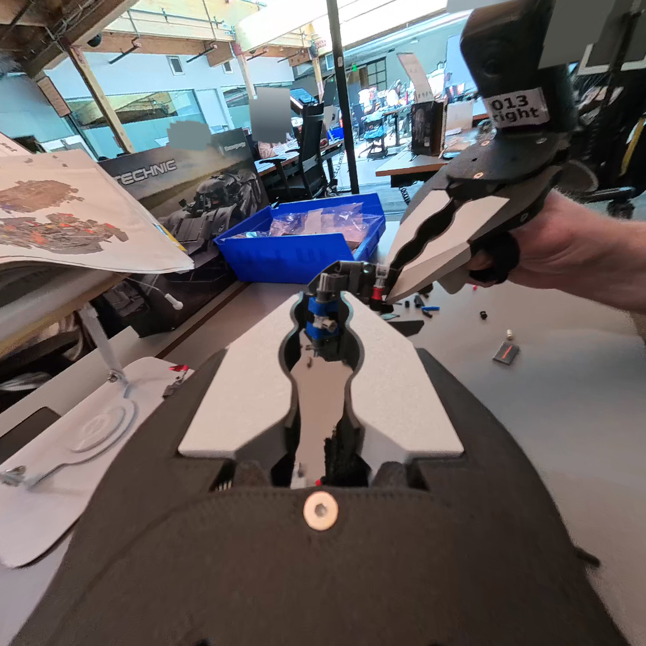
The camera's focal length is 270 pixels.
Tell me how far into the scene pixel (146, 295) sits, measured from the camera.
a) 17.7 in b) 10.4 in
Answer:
a
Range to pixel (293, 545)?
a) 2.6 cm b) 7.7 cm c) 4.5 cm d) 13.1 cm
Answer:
c
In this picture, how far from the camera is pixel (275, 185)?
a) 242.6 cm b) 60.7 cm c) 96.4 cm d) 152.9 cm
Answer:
a
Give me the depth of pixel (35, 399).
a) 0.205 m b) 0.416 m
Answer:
b
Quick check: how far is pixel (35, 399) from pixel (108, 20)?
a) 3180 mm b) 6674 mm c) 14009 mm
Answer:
b
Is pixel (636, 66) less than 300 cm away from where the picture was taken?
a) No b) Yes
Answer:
b
